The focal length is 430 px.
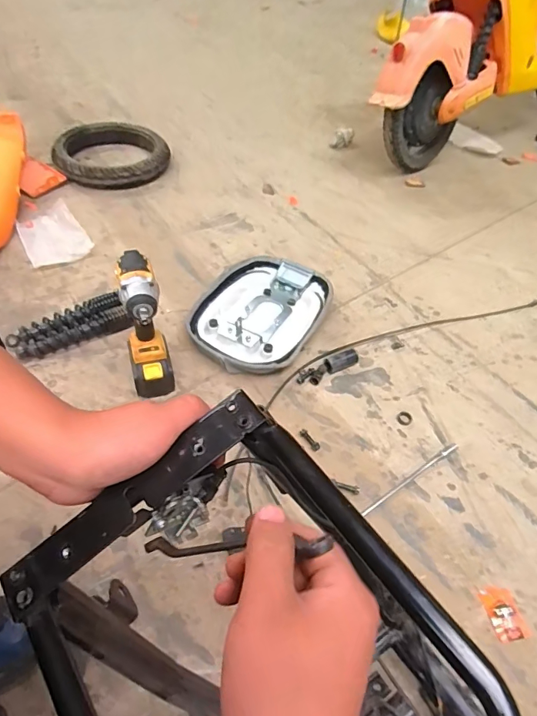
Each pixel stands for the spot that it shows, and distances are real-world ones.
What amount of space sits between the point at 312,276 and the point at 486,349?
1.499 feet

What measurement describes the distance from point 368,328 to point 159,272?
22.52 inches

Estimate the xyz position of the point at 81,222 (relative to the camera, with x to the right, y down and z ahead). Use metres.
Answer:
(-0.539, -0.383, 1.270)

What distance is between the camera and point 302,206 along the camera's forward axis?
1.41 meters

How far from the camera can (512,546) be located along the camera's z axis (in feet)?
2.35

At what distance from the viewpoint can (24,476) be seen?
0.27 meters

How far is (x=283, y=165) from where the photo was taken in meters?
1.57

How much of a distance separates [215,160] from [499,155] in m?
1.11

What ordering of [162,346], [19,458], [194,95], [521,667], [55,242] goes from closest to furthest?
[19,458] → [521,667] → [162,346] → [55,242] → [194,95]

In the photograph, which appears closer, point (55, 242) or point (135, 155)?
point (55, 242)

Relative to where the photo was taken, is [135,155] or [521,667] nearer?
[521,667]

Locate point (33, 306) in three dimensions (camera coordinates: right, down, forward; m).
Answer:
(-0.551, -0.117, 1.012)

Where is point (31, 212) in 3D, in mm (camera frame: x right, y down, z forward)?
(-676, -406, 1258)

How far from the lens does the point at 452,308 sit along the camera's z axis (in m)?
1.14

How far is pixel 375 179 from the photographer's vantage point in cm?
161.5

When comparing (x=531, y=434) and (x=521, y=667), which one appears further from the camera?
(x=531, y=434)

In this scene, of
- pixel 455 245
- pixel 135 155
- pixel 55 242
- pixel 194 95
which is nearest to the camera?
pixel 55 242

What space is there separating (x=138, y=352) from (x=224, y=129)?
1.23 meters

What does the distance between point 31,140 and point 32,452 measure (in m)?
1.66

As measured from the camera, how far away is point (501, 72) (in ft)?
5.20

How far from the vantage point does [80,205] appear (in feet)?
4.33

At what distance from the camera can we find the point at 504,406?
93.4 cm

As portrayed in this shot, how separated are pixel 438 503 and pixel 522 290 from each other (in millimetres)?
733
